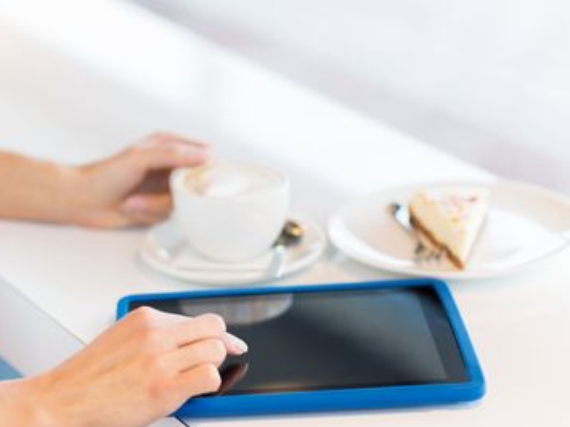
To grasp the slice of cake, the gripper must open about six centimetres.
The blue tablet case lies at roughly one hundred thirty-three centimetres from the camera.
From where the picture was taken, the white saucer at pixel (235, 273) is about one hundred fifty-four centimetres away.
The estimated width of the white coffee cup is nine centimetres.
